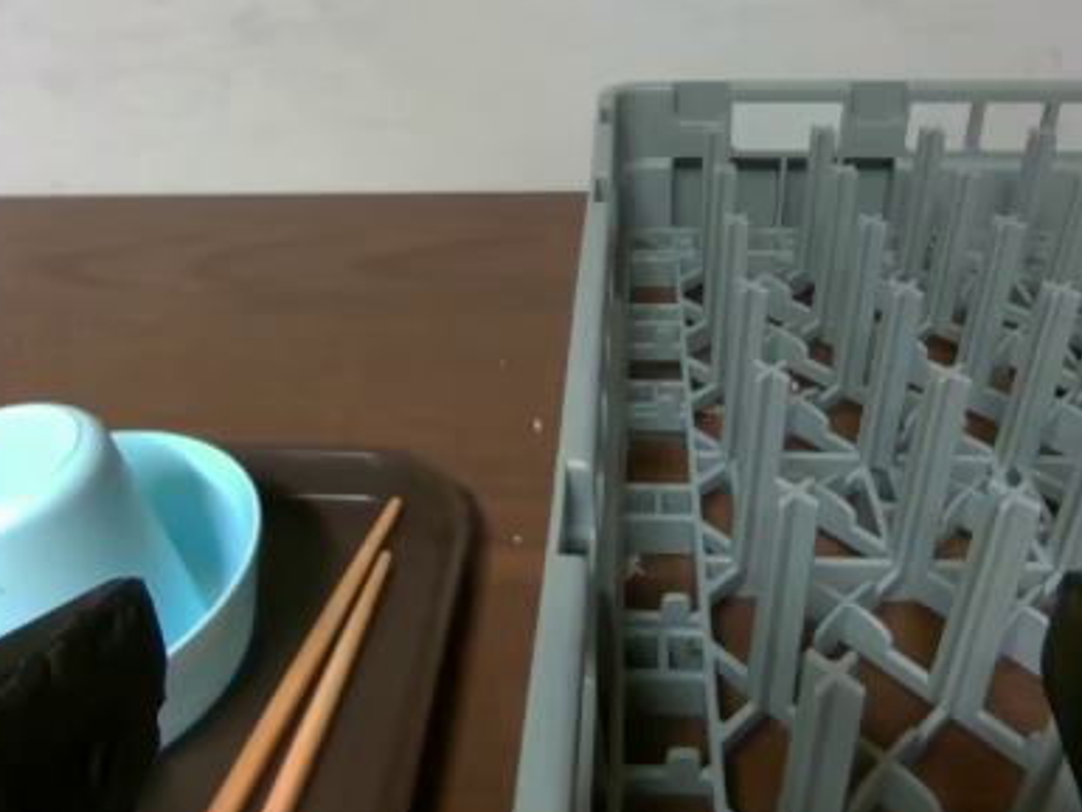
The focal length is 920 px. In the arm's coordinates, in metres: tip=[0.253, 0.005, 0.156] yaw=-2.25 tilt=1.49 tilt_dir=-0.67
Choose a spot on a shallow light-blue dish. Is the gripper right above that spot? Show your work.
Shallow light-blue dish: at (212, 557)
Going straight down, the gripper lands: below the image
Error right in the image ≈ -0.132 m
Error up in the image ≈ 0.162 m
Image right, in the arm's axes = (cos(yaw), sin(yaw)) = (cos(-2.25), sin(-2.25)) = (-0.628, -0.778)
Image up, in the arm's axes = (-sin(yaw), cos(yaw)) = (0.778, -0.628)
Move = error right × image right + error up × image up = -0.132 × (-0.628, -0.778) + 0.162 × (0.778, -0.628) = (0.209, 0.001) m
Target = tip + move = (0.253, 0.005) + (0.209, 0.001) = (0.462, 0.006) m
Length of the move = √(0.209² + 0.001²) = 0.209 m
Lined up (within 0.02 m)? 0.209 ≥ 0.02, so no
